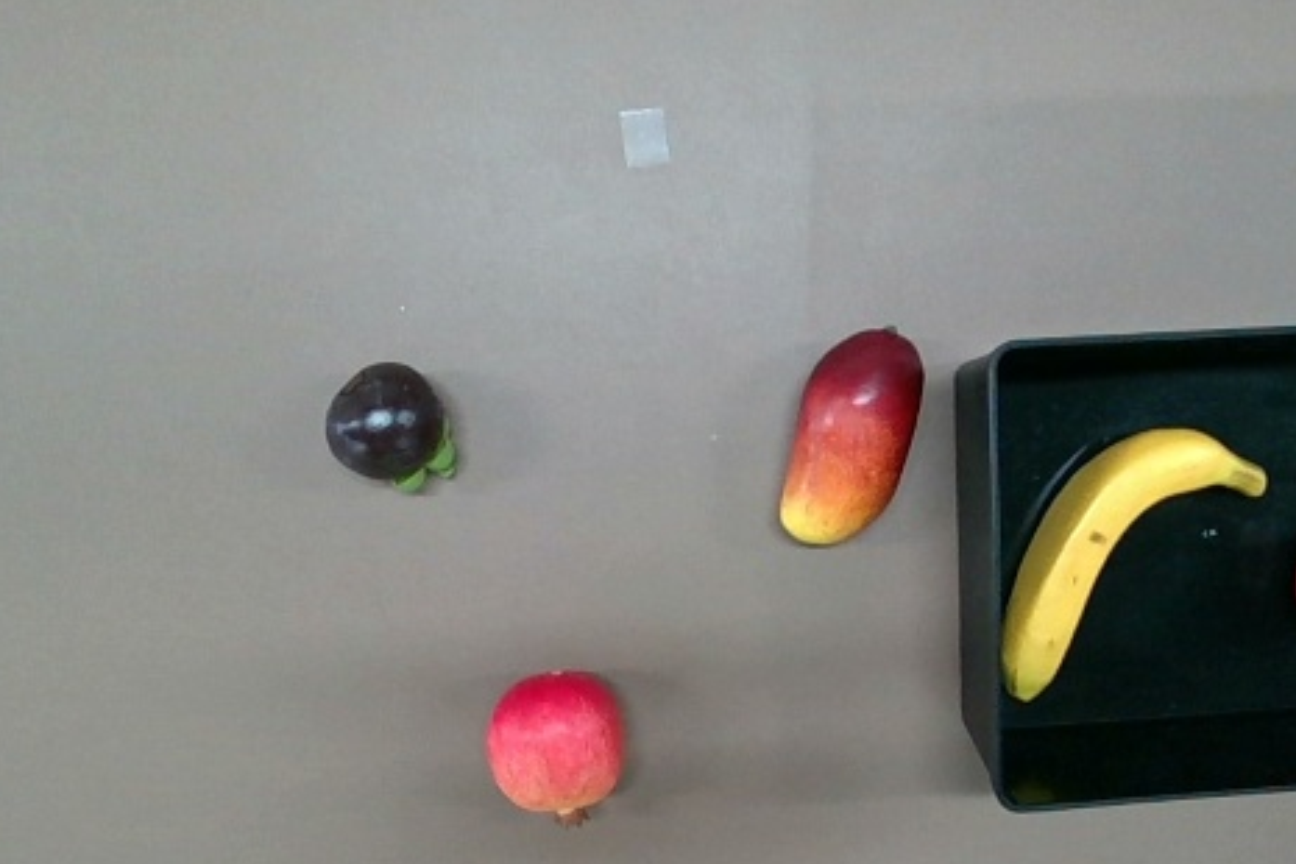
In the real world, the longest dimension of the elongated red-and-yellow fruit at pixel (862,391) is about 11.7 centimeters.
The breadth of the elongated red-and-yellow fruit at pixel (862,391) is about 6.0 centimeters.
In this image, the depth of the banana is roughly 59.3 centimeters.
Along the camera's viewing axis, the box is 65.5 centimeters out.
